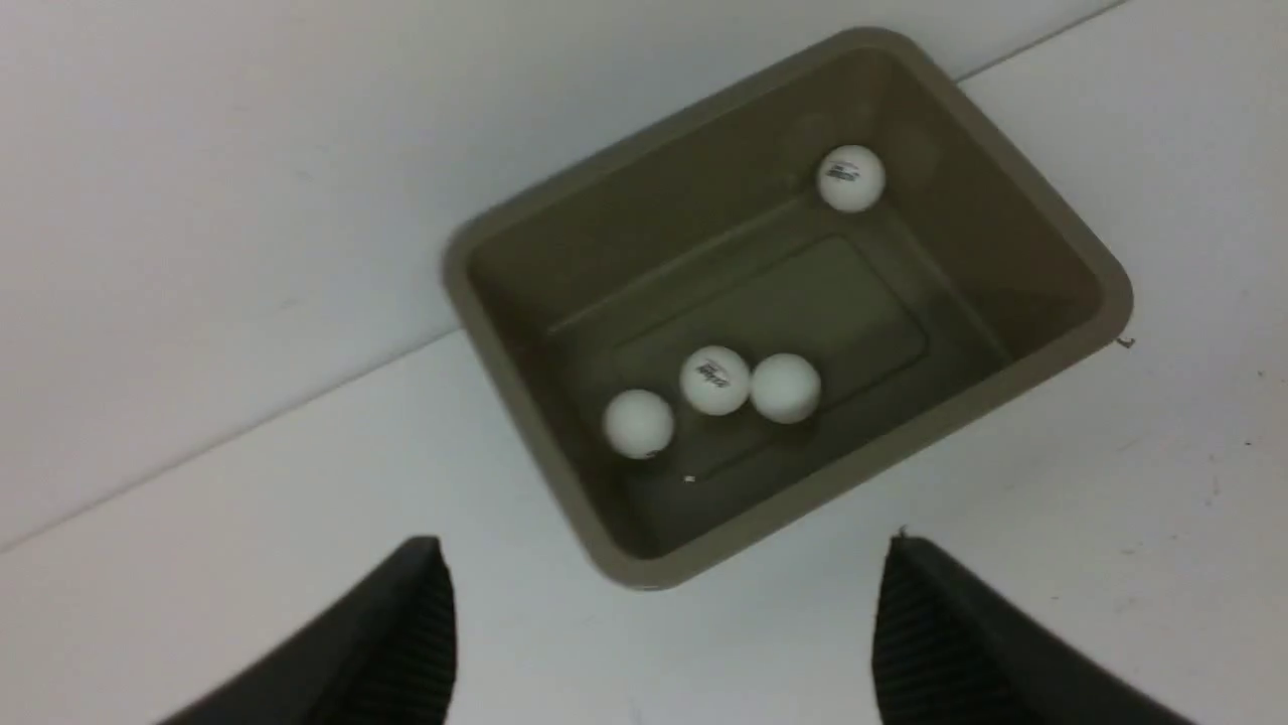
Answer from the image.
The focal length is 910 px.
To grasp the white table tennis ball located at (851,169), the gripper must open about 1.7 inches.
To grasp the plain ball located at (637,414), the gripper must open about 1.6 inches.
